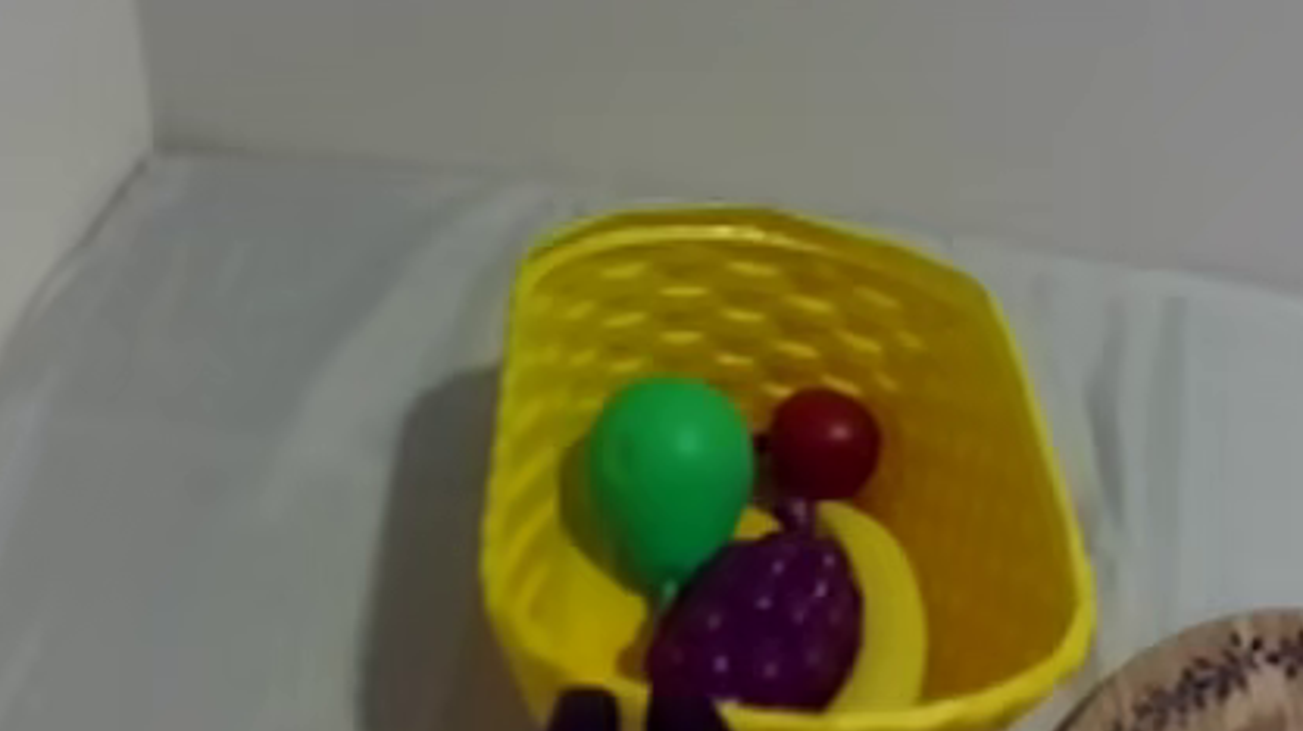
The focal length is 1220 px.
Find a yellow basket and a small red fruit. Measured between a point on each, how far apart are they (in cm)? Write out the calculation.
Yellow basket: at (760, 301), depth ≈ 50.8 cm
Small red fruit: at (817, 445), depth ≈ 50.2 cm
Offset in the image plane ≈ 6.5 cm
Depth offset = 50.8 − 50.2 = 0.6 cm
Straight-line distance = √(offset in the image plane² + depth offset²) = √(6.5² + 0.6²) = 6.5 cm
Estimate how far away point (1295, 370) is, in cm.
61.0
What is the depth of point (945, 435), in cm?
47.5
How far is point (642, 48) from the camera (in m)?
0.65
